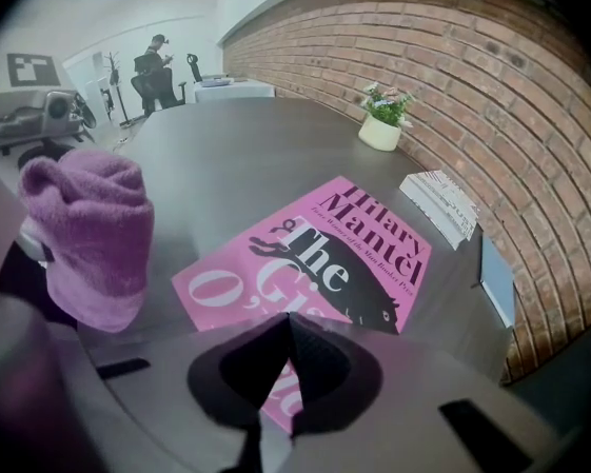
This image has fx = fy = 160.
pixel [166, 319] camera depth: 11 centimetres
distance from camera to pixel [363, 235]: 17 centimetres
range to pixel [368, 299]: 13 centimetres
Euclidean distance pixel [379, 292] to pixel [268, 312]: 10 centimetres
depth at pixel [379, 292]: 13 centimetres
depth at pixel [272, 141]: 32 centimetres
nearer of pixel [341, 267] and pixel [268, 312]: pixel [268, 312]
